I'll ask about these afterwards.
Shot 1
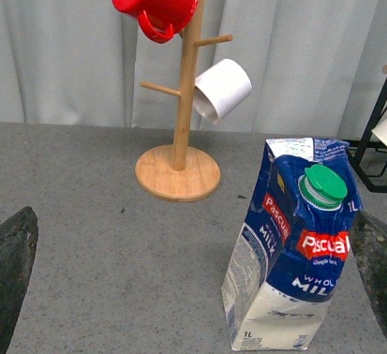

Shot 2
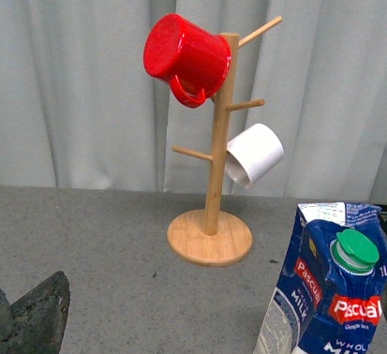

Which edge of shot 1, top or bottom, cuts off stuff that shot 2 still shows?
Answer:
top
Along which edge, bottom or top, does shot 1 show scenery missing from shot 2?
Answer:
bottom
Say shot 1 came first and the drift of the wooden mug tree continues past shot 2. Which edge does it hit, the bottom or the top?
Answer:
the bottom
